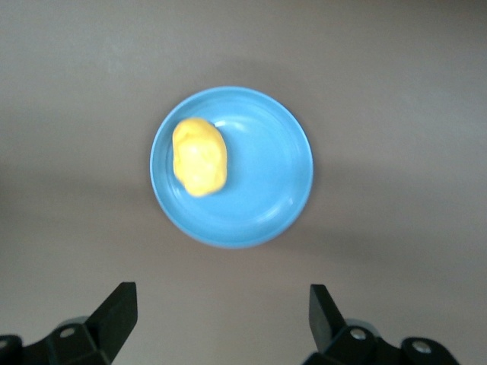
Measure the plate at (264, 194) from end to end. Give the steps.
Real size ≈ 20.2 cm
Endpoints: (231, 86), (231, 248)
Size in the image = 248 - 86 = 162 px
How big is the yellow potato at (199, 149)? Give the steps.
Real size ≈ 8.9 cm
Endpoints: (198, 118), (201, 195)
Size in the image = √((201 - 198)² + (195 - 118)²) = 77 px
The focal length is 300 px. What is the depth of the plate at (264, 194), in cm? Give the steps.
Depth = focal length × real size / size in the image = 300 × 20.2 / 162 = 37.4 cm
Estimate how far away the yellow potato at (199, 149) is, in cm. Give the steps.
Depth = focal length × real size / size in the image = 300 × 8.9 / 77 = 34.7 cm
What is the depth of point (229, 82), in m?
0.355
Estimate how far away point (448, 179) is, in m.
0.375
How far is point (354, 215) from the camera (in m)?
0.391
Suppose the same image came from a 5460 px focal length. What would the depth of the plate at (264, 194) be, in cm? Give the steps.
Depth = focal length × real size / size in the image = 5460 × 20.2 / 162 = 680.8 cm
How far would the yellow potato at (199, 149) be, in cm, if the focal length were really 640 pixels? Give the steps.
Depth = focal length × real size / size in the image = 640 × 8.9 / 77 = 74.0 cm
